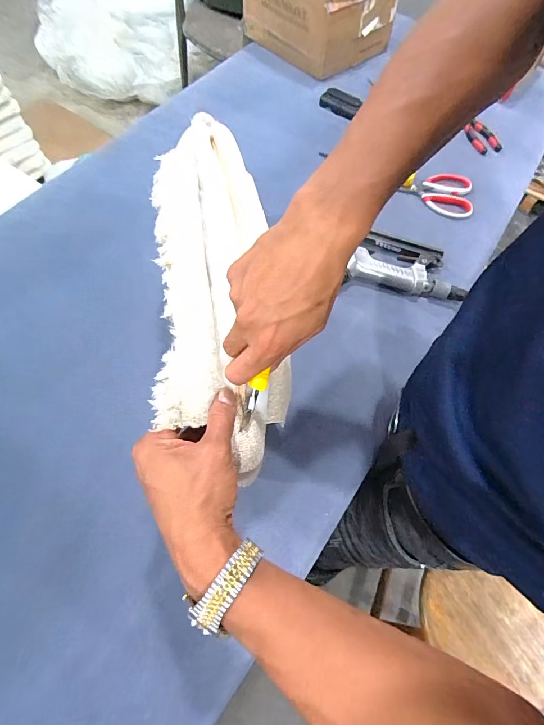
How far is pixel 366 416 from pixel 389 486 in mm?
101

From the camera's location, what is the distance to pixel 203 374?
30.9cm

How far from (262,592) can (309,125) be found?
876 millimetres

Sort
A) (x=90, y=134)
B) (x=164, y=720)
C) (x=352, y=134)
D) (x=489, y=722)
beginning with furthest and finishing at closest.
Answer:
(x=90, y=134)
(x=164, y=720)
(x=352, y=134)
(x=489, y=722)

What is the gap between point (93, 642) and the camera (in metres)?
0.388

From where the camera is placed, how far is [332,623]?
214 millimetres

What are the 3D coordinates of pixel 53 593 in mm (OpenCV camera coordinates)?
(-242, 255, 403)

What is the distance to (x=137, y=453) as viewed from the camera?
0.884 ft

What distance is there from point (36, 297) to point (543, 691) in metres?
1.081

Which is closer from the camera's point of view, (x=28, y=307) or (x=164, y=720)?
(x=164, y=720)

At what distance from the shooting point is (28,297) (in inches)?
22.25

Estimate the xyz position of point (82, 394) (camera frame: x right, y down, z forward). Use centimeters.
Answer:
(-26.4, 4.5, 50.9)

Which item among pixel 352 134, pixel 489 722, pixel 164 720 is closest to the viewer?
pixel 489 722

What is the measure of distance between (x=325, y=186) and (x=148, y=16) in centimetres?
237.1

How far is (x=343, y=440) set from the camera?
51.9cm

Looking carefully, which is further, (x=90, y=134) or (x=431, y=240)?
(x=90, y=134)

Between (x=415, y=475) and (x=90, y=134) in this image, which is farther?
(x=90, y=134)

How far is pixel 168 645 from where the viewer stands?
398 millimetres

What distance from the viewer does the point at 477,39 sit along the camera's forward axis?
222 mm

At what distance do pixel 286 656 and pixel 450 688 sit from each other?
9.0 cm

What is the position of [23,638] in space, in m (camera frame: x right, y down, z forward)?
(-0.259, 0.288, 0.381)

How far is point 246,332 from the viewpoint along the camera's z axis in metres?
0.271

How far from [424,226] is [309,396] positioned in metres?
0.439
